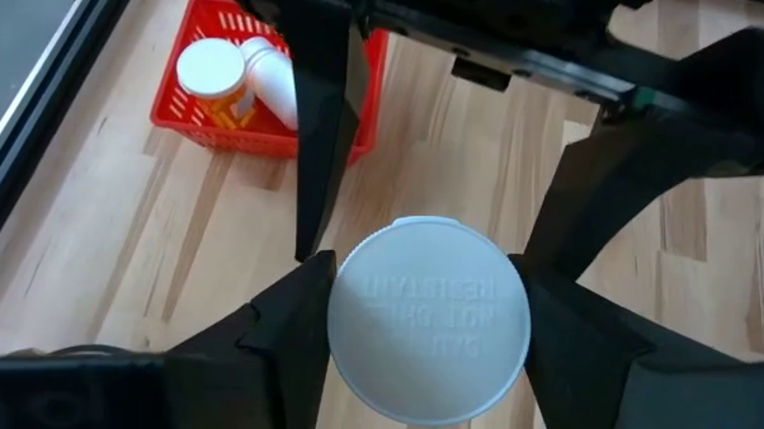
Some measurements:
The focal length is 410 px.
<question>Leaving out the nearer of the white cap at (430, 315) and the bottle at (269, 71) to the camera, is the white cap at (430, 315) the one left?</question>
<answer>no</answer>
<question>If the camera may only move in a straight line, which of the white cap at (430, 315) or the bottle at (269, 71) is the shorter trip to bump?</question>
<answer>the white cap</answer>
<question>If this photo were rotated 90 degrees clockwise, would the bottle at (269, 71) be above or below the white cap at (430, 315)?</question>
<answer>above</answer>
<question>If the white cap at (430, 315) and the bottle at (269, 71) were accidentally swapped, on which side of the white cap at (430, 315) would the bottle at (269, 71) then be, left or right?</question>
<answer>right</answer>
